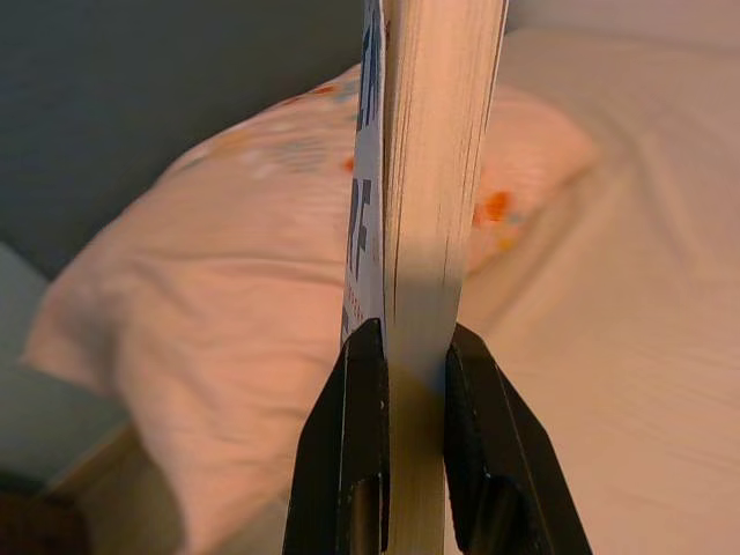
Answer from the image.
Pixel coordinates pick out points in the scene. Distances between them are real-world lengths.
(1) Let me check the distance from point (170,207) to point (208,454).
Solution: 0.254 m
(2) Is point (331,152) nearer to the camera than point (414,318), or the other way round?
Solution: Point (414,318)
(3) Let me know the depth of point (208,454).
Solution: 0.351 m
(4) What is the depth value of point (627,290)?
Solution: 0.465 m
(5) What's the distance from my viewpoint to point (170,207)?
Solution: 0.482 m
